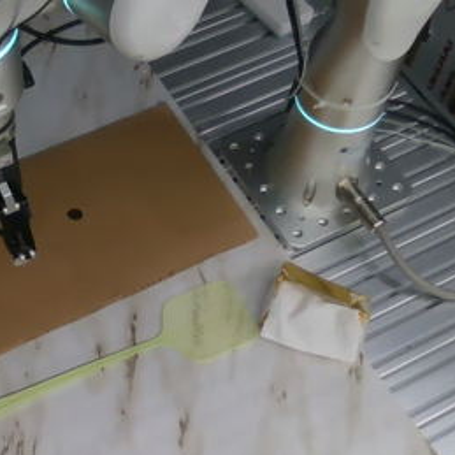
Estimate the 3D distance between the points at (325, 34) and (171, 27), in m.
0.418
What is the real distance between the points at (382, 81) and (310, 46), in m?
0.102
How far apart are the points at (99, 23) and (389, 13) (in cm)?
41.0
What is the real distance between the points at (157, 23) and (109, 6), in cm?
3.9
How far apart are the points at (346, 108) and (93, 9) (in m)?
0.513
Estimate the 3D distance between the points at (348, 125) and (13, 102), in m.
0.515
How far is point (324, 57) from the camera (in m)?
1.007
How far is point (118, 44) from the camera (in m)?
0.646
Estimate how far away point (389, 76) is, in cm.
101.5
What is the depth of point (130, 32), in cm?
62.7
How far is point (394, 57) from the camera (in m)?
0.983
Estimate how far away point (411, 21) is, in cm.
93.1
